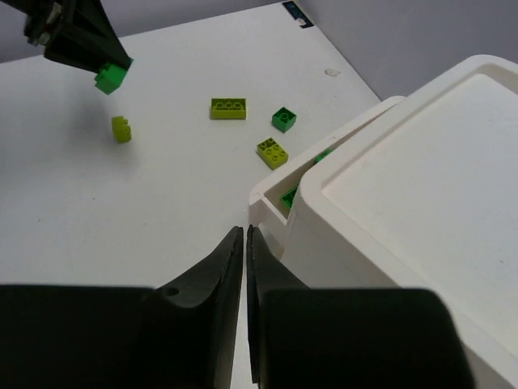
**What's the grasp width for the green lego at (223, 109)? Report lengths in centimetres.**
Roughly 3.8 centimetres.

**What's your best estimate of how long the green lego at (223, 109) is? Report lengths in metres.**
Roughly 0.063 metres.

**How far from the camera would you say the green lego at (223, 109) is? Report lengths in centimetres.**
Roughly 57.6 centimetres.

